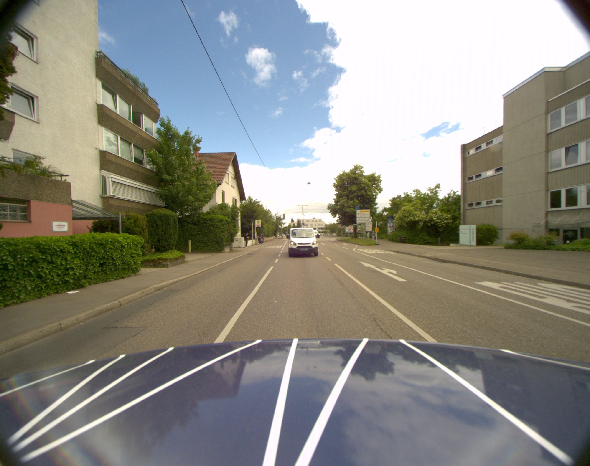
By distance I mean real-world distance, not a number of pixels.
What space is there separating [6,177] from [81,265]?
370 centimetres

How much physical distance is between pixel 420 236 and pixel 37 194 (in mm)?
31698

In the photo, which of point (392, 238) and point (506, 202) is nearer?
point (506, 202)

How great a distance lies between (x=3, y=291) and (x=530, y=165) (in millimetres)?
31478

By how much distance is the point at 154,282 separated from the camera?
7353mm

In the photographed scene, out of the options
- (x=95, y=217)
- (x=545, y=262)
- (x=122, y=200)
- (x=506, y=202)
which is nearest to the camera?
(x=95, y=217)

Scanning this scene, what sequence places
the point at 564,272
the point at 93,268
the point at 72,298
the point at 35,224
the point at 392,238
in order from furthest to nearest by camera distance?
the point at 392,238 > the point at 564,272 > the point at 35,224 > the point at 93,268 > the point at 72,298

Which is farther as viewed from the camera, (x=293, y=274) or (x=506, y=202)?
(x=506, y=202)

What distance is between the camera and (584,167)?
49.9 feet

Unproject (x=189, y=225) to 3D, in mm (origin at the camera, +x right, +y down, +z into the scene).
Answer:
(-8977, -807, 17382)

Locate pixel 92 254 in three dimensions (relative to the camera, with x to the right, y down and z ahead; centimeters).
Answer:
(-615, 56, 624)

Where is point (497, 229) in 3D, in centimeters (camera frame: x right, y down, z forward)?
(2128, -62, 2184)

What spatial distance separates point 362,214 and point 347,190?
980 centimetres

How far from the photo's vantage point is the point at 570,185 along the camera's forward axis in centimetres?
1600

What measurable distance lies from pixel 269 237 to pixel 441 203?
30.7 meters

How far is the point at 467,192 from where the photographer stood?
84.1ft

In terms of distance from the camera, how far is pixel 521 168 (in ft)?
63.1

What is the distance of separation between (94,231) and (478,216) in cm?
3438

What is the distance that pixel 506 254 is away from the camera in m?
14.2

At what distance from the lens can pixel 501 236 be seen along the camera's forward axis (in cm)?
1804

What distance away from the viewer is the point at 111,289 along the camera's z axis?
20.7ft

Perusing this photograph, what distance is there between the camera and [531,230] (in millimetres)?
18530

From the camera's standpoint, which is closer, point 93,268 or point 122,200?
point 93,268
